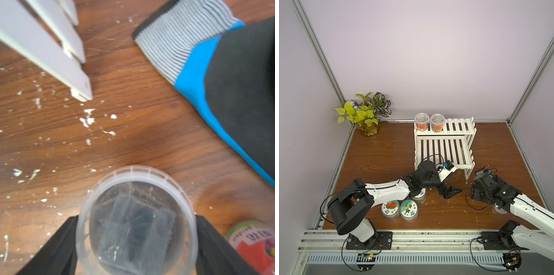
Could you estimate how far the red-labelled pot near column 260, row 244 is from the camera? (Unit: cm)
11.5 cm
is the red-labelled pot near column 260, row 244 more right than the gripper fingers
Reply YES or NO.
YES
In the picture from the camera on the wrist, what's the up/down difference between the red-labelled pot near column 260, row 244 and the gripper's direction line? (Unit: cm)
Down by 3.1 cm
